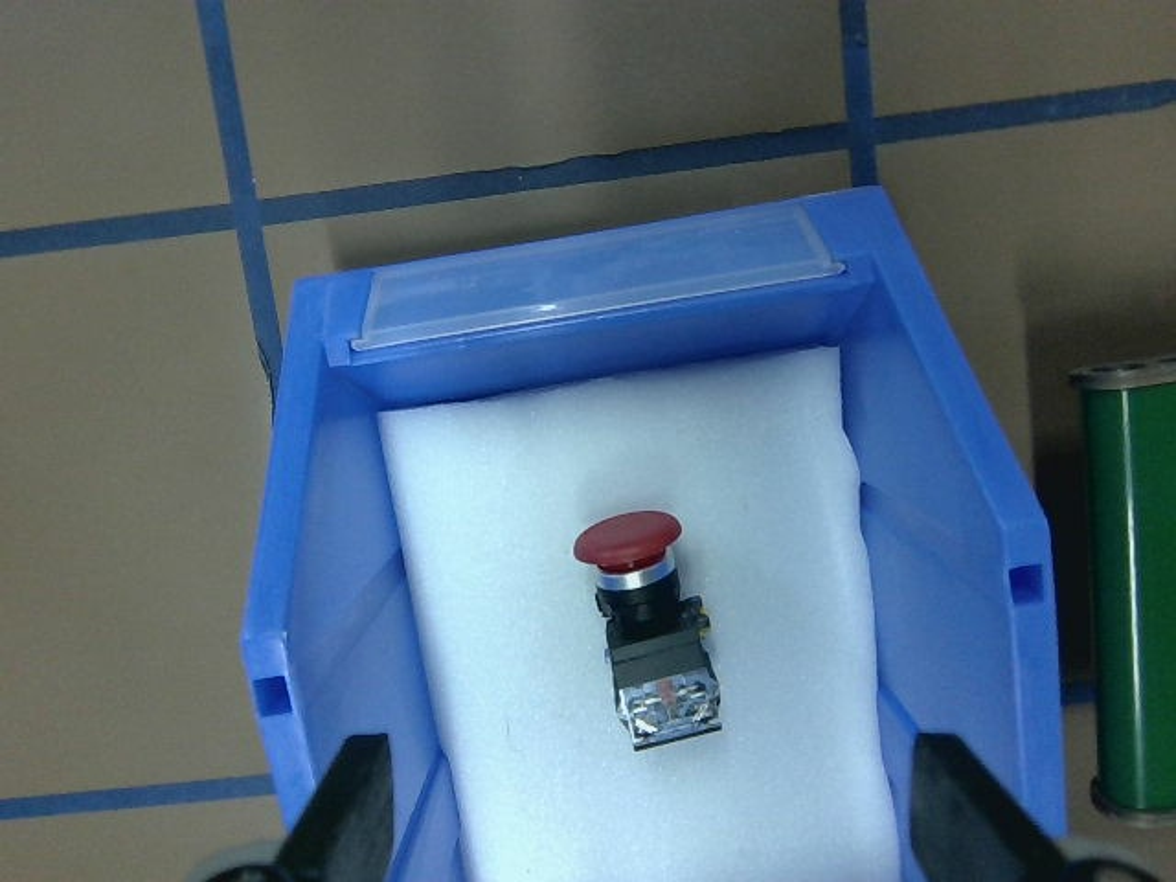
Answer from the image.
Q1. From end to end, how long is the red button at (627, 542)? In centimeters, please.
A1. 3.7

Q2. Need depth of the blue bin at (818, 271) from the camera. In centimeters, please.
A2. 26.7

